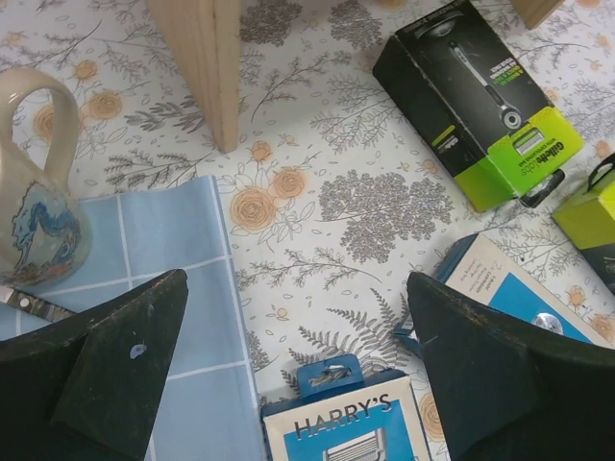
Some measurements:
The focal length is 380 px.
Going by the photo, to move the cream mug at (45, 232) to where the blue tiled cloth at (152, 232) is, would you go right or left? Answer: right
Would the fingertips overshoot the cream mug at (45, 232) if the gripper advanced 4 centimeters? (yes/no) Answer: No
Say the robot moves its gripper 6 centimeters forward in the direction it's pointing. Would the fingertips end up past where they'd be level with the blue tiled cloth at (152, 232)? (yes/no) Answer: No
